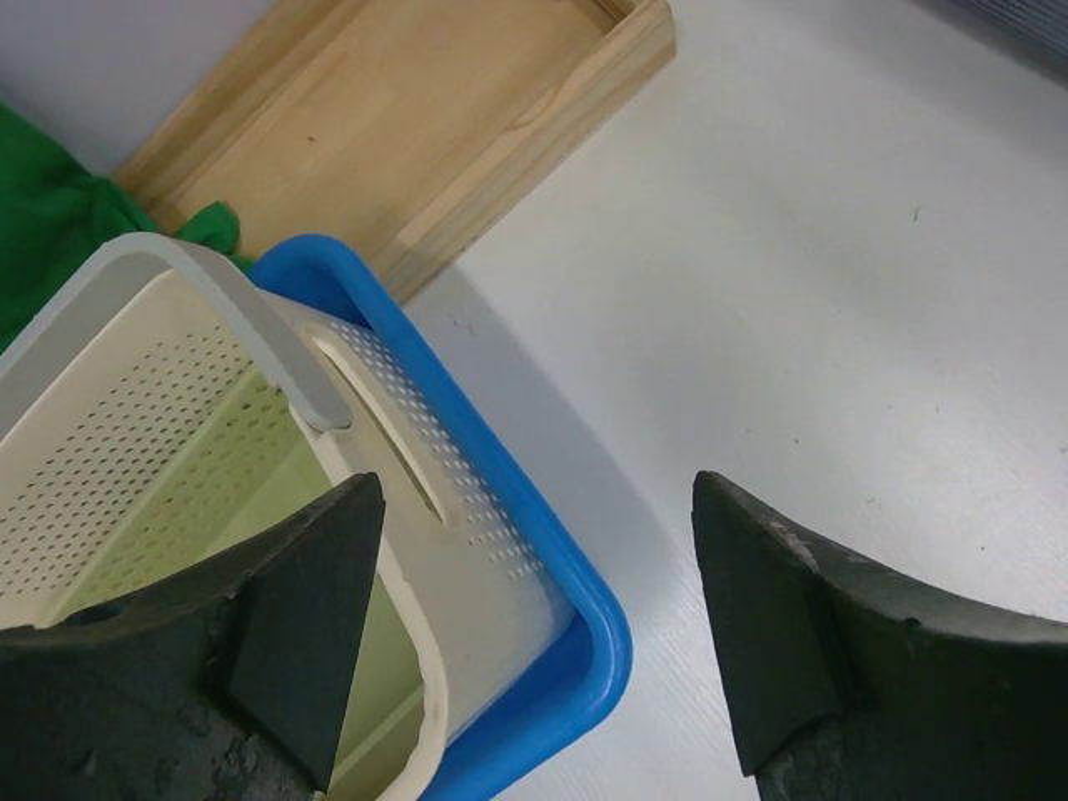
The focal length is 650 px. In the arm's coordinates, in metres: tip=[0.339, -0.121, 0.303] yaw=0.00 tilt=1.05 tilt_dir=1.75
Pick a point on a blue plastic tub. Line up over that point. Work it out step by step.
Blue plastic tub: at (573, 685)
Spot straight below the gripper: (674, 487)
Error right in the picture ≈ -0.040 m
Error up in the picture ≈ -0.095 m
Picture right, in the arm's axes = (cos(yaw), sin(yaw)) = (cos(0.00), sin(0.00)) = (1.000, 0.000)
Picture up, in the arm's axes = (-sin(yaw), cos(yaw)) = (0.000, 1.000)
Move = error right × picture right + error up × picture up = -0.040 × (1.000, 0.000) + (-0.095) × (0.000, 1.000) = (-0.040, -0.095) m
Goal = tip + move = (0.339, -0.121) + (-0.040, -0.095) = (0.299, -0.216) m
Distance to move = √((-0.040)² + (-0.095)²) = 0.103 m
Lined up before the move (within 0.02 m)? 0.103 ≥ 0.02, so no
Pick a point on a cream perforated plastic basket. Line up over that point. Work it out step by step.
Cream perforated plastic basket: at (184, 404)
Spot straight below the gripper: (674, 487)
Error right in the picture ≈ -0.262 m
Error up in the picture ≈ 0.050 m
Picture right, in the arm's axes = (cos(yaw), sin(yaw)) = (cos(0.00), sin(0.00)) = (1.000, 0.000)
Picture up, in the arm's axes = (-sin(yaw), cos(yaw)) = (0.000, 1.000)
Move = error right × picture right + error up × picture up = -0.262 × (1.000, 0.000) + 0.050 × (0.000, 1.000) = (-0.262, 0.050) m
Goal = tip + move = (0.339, -0.121) + (-0.262, 0.050) = (0.077, -0.071) m
Distance to move = √((-0.262)² + 0.050²) = 0.267 m
Lined up before the move (within 0.02 m)? 0.267 ≥ 0.02, so no
